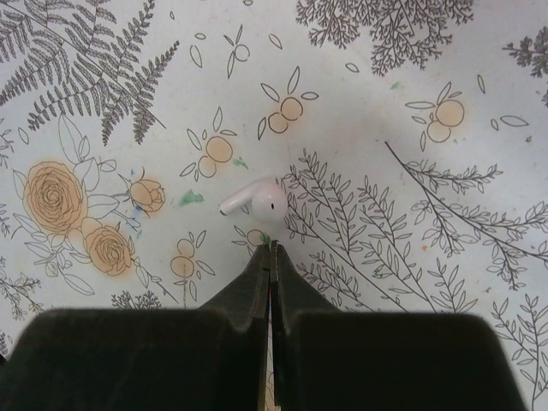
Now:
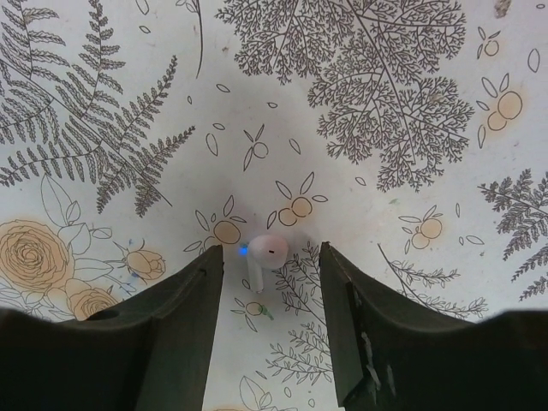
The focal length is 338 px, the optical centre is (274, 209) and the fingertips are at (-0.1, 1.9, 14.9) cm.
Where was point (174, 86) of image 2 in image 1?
[157, 5]
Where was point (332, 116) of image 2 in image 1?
[310, 1]
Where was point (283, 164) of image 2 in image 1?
[266, 64]
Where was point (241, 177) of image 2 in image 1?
[227, 86]
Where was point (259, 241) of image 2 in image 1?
[252, 156]
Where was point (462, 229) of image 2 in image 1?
[493, 109]
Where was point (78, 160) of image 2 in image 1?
[85, 95]
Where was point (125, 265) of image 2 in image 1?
[129, 197]
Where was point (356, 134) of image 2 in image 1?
[339, 14]
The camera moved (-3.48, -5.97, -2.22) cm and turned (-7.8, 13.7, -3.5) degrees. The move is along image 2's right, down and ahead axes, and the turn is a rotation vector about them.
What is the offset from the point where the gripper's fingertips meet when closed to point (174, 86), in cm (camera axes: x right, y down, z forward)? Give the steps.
In image 1: (157, 5)
Lens distortion: small
Corrected for the turn = (157, 5) rotated by (7.8, -13.7, 3.5) degrees = (54, -108)
Disparity in y = -108 − 86 = -194 px
Pixels from centre = -108 − 209 = -317 px
Depth = (focal length × move down − pixels from centre × move ahead) / disparity = (338 × (-5.97) − (-317) × (-2.22)) / (-194) = (-2017.86 − 703.74) / (-194) = -2721.6 / (-194) = 14.0 cm
Right of the camera = (x − centre x) × depth / focal length = (174 − 274) × 14.0 / 338 = -4.1 cm
Down from the camera = (y − centre y) × depth / focal length = (86 − 209) × 14.0 / 338 = -5.1 cm
Offset = (right, down, depth) − fingertips = (-4.1, -5.1, 14.0) − (-0.1, 1.9, 14.9) = (-4.0, -7.0, -0.9) cm
Between the fingers? no
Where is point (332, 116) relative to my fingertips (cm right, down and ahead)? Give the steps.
In image 1: (310, 1)
Lens distortion: small
Corrected for the turn = (310, 1) rotated by (7.8, -13.7, 3.5) degrees = (244, -68)
Disparity in y = -68 − 116 = -184 px
Pixels from centre = -68 − 209 = -277 px
Depth = (focal length × move down − pixels from centre × move ahead) / disparity = (338 × (-5.97) − (-277) × (-2.22)) / (-184) = (-2017.86 − 614.94) / (-184) = -2632.8 / (-184) = 14.3 cm
Right of the camera = (x − centre x) × depth / focal length = (332 − 274) × 14.3 / 338 = 2.5 cm
Down from the camera = (y − centre y) × depth / focal length = (116 − 209) × 14.3 / 338 = -3.9 cm
Offset = (right, down, depth) − fingertips = (2.5, -3.9, 14.3) − (-0.1, 1.9, 14.9) = (2.6, -5.8, -0.6) cm
Between the fingers? no
